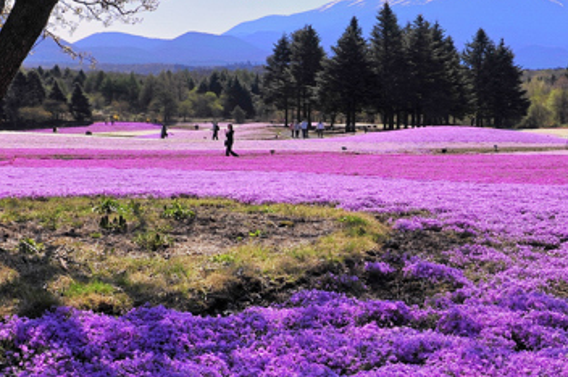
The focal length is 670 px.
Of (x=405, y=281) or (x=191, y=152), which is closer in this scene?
(x=405, y=281)

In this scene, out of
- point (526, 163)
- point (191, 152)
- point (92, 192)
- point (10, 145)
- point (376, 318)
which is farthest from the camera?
point (10, 145)

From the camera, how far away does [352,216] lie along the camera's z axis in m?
14.5

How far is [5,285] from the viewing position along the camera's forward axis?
883cm

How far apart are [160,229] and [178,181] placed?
11726 millimetres

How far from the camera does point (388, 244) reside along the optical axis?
12518 millimetres

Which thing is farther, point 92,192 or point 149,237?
point 92,192

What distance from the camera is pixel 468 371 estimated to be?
6.58 meters

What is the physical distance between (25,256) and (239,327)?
4.22 meters

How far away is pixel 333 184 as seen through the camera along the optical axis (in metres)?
22.9

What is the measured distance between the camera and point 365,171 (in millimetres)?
29051

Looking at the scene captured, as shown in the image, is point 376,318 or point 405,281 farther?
point 405,281

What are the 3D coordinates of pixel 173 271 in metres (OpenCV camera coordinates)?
(-1.53, 1.20, 9.71)

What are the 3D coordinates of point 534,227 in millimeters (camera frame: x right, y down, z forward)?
(5584, 867, 14427)

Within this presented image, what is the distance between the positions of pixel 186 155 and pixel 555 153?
24566 mm

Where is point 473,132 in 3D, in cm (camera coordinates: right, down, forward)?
(1738, -501, 6090)

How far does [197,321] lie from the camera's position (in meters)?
7.93

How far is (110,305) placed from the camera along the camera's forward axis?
27.5ft

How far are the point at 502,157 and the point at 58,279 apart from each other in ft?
112

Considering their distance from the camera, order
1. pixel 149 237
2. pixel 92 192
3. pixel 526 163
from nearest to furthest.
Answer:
1. pixel 149 237
2. pixel 92 192
3. pixel 526 163

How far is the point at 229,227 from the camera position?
13.5 meters

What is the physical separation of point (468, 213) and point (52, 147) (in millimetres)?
46368

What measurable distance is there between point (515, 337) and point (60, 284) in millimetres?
5798
